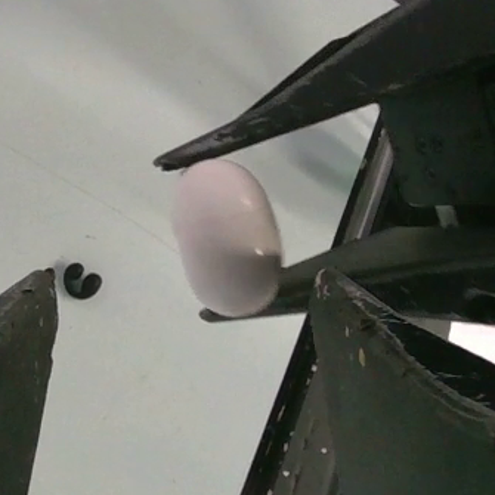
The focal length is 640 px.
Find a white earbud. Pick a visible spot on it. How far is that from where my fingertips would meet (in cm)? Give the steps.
Where the fingertips would meet: pixel (180, 285), depth ≈ 14.9 cm
White earbud: pixel (223, 225), depth ≈ 14.8 cm
Forward = object depth - fingertip depth = 14.8 - 14.9 = -0.1 cm
Right of the fingertips ≈ 1.0 cm
Down from the fingertips ≈ -1.4 cm
Straight-line distance = sqrt(forward^2 + right^2 + down^2) = sqrt((-0.1)^2 + 1.0^2 + (-1.4)^2) = 1.7 cm
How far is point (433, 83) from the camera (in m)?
0.175
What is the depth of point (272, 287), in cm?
15.8
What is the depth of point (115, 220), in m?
0.481
